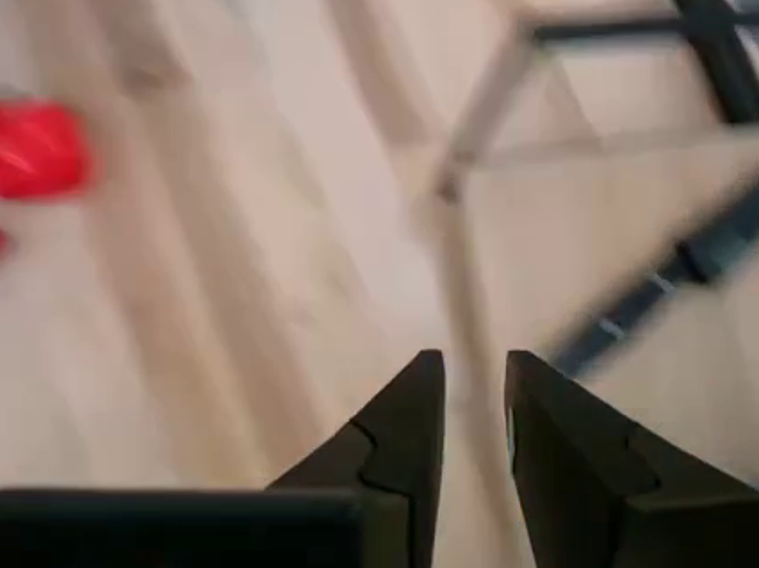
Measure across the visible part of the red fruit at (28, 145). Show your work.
Real span ≈ 5.0 cm
Endpoints: (20, 104), (38, 197)
Span in pixels = sqrt((38 - 20)^2 + (197 - 104)^2) = 95 px
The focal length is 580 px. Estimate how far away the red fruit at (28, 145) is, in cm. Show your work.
Depth = focal length * real span / span in pixels = 580 * 5.0 / 95 = 30.5 cm
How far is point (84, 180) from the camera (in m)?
0.329
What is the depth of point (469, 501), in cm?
33.5
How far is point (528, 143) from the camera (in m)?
0.369
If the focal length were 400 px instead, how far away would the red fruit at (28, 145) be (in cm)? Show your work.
Depth = focal length * real span / span in pixels = 400 * 5.0 / 95 = 21.1 cm
